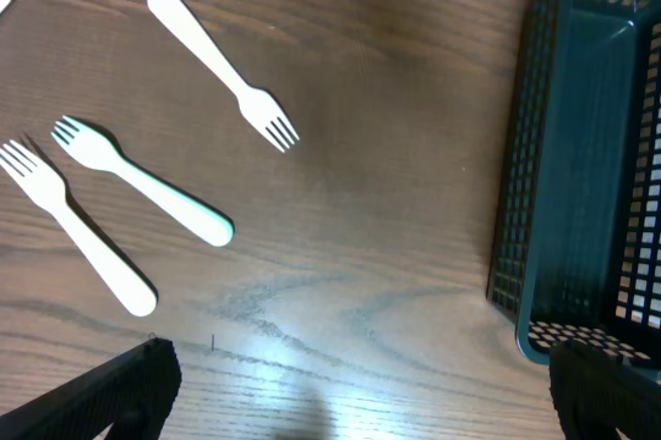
Question: The black basket seen at (619,150) should sit in the middle of the final image. Adding canvas is not allowed, only trimming: which side, right or left?
Answer: Left.

Question: Hooking the black basket seen at (619,150) and towing it leftward across the picture would take it which way, toward the centre or away from the centre?
Answer: Toward the centre.

